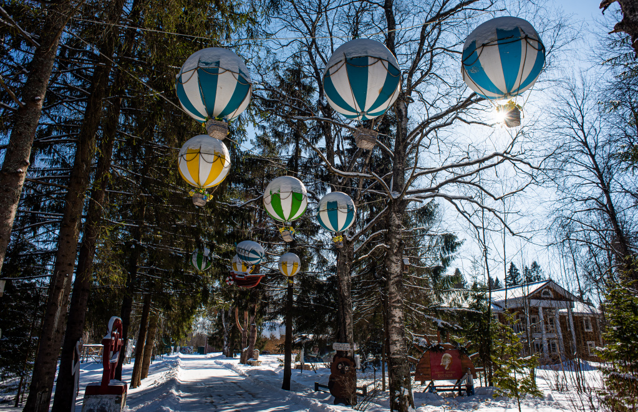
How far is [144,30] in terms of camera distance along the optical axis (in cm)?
491

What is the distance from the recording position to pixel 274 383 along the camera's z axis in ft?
47.9

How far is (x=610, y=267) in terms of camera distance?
10703 millimetres

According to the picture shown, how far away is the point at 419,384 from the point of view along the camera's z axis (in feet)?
52.5

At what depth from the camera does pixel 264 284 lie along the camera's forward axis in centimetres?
1451

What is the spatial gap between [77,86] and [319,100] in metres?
8.01

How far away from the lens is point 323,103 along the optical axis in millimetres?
12633

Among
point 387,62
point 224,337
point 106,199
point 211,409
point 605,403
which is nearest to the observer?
point 387,62

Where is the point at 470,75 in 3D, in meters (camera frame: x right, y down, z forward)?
(1.75, -1.51, 3.74)

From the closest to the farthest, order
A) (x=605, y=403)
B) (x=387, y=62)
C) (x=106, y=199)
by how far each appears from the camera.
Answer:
(x=387, y=62) → (x=605, y=403) → (x=106, y=199)

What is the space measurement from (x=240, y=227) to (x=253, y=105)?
19.2 ft

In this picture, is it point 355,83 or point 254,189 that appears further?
point 254,189

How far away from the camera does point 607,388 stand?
22.7ft

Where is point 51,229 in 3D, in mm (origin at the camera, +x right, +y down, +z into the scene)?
(-6765, 599, 8195)

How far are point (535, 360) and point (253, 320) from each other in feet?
62.4

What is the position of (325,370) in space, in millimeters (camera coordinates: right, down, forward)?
(439, 11581, 22797)

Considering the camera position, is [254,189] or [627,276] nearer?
[627,276]

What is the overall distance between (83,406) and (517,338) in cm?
1104

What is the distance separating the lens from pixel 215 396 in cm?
1142

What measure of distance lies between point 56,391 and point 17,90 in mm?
5734

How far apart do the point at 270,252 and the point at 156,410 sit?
26.5ft

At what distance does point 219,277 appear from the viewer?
12789 mm
